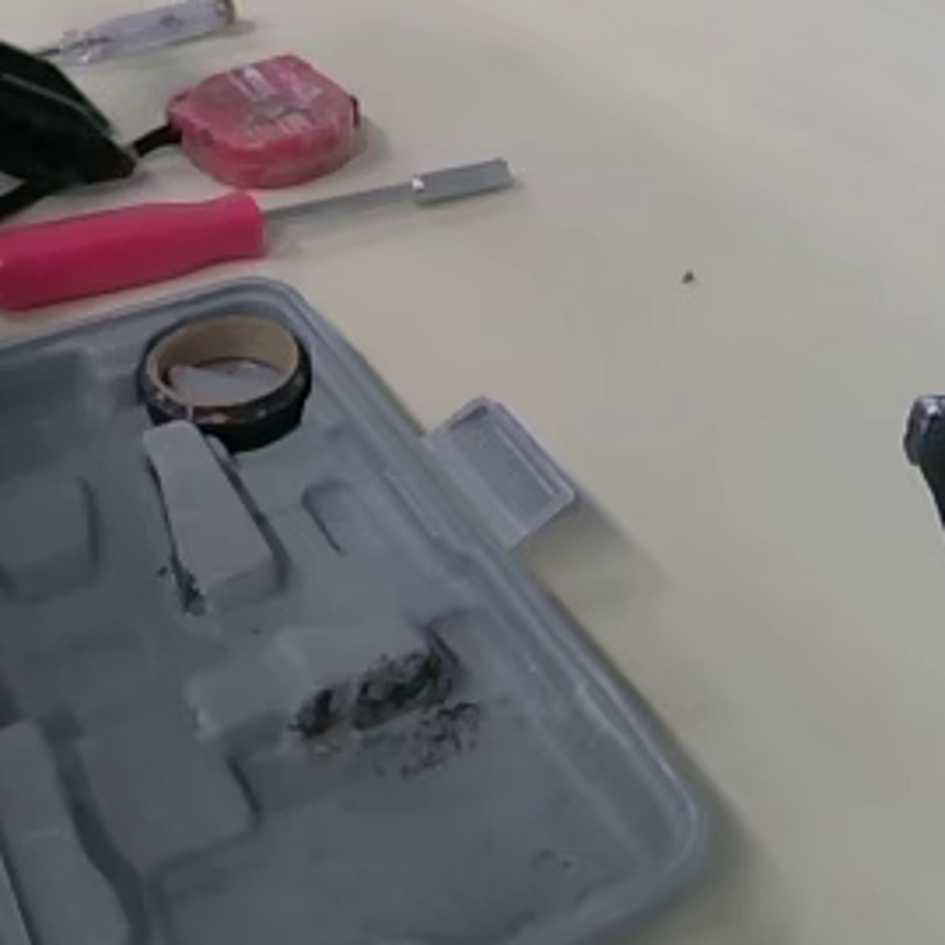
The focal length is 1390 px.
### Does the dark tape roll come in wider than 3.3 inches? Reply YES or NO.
NO

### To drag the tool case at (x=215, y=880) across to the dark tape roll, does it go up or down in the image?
up

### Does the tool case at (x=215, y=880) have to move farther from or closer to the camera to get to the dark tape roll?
farther

